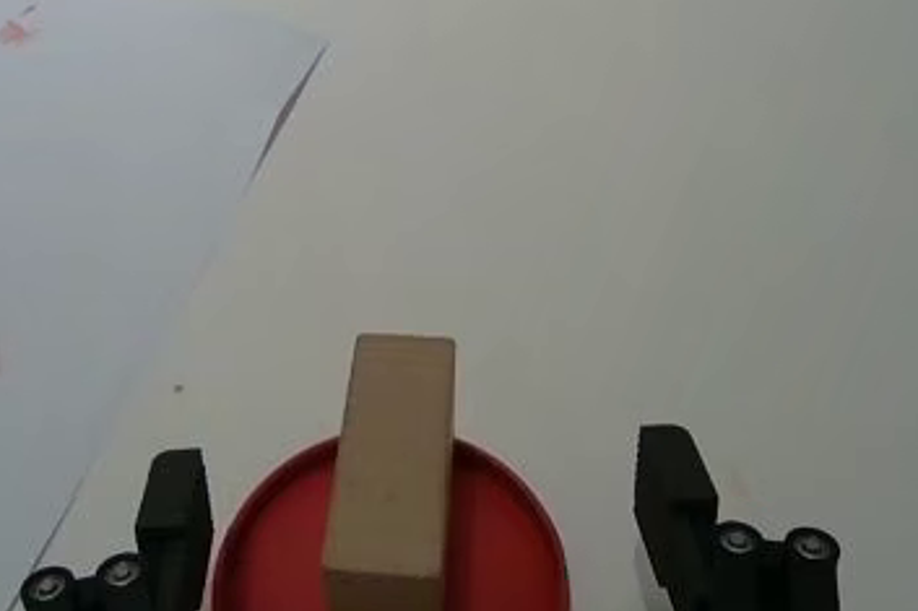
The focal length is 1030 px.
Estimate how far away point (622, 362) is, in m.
0.231
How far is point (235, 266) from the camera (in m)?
0.253
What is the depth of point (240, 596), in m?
0.180
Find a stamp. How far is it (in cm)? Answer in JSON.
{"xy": [391, 456], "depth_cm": 16.4}
